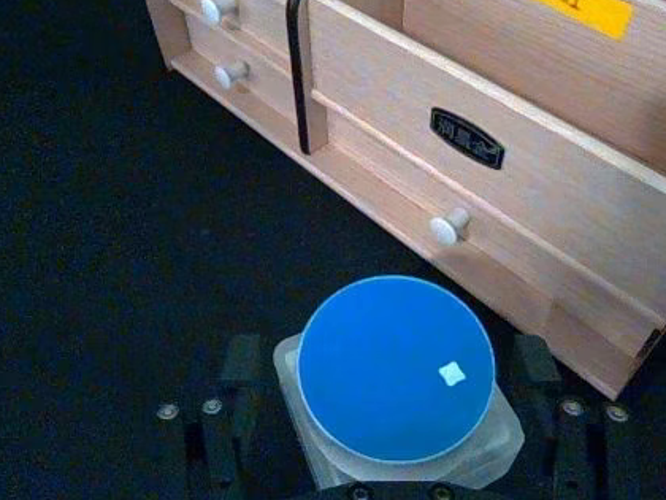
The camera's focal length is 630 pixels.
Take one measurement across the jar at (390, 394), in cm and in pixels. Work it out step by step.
Physical size ≈ 6.2 cm
Edges: (295, 429), (494, 357)
Apparent size = sqrt((494 - 295)^2 + (429 - 357)^2) = 212 px
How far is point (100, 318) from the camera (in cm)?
24.2
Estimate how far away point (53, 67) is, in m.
0.349
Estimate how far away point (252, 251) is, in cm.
26.2
